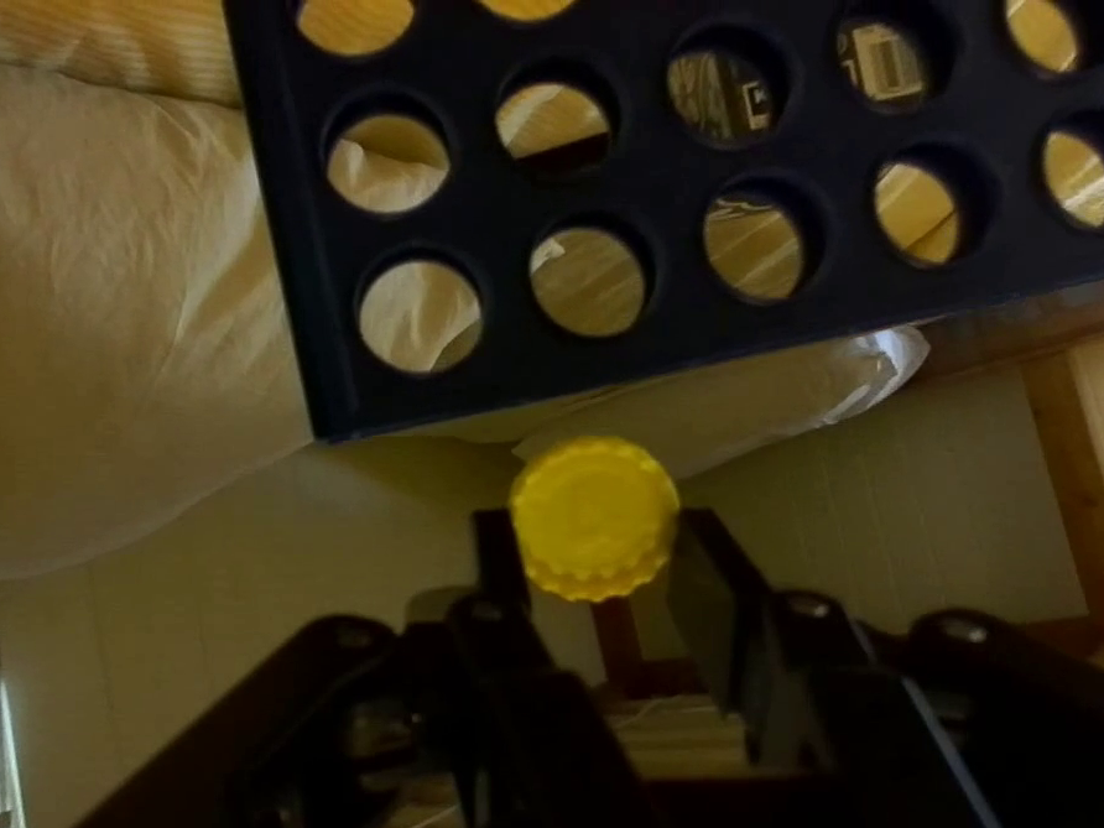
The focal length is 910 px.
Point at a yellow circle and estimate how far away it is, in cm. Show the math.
Position in the image: (594, 499)
Endpoints: (578, 440), (616, 595)
Size in pixels = √((616 - 578)² + (595 - 440)²) = 160 px
True size ≈ 2.9 cm
Depth = focal length × true size / size in pixels = 910 × 2.9 / 160 = 16.5 cm
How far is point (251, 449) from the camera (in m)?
0.548
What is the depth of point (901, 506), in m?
1.893
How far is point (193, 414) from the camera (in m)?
0.488
